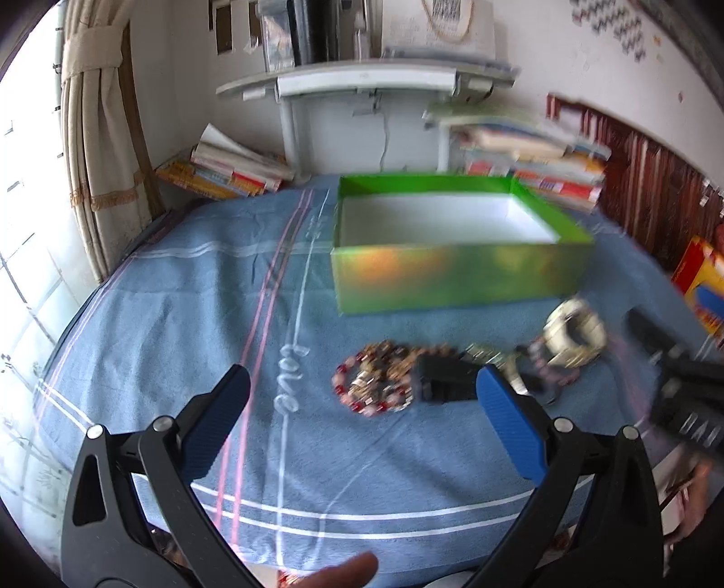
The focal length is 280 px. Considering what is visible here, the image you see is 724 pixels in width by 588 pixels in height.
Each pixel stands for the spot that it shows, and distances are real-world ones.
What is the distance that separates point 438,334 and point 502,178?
29.6 cm

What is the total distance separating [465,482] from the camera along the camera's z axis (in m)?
0.140

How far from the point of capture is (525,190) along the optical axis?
0.349 m

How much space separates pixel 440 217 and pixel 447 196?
3.6 cm

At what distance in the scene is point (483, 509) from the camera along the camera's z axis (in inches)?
4.79

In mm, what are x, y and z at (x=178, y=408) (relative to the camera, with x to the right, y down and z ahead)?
(-160, 106, 187)

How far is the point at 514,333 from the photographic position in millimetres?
235

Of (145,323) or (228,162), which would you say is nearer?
(145,323)

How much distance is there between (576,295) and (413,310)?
0.209 m

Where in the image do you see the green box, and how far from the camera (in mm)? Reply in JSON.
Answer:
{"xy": [457, 272], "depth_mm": 235}

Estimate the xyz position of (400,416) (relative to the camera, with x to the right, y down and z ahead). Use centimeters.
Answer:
(2.8, 9.4, 18.6)

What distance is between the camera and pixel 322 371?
221 mm

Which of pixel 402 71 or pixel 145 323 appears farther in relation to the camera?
pixel 402 71

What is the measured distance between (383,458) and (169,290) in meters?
0.339

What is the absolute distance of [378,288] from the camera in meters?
0.245

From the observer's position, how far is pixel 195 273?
0.342m

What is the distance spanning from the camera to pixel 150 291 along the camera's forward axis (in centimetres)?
31.9

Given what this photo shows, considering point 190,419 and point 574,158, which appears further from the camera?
point 574,158
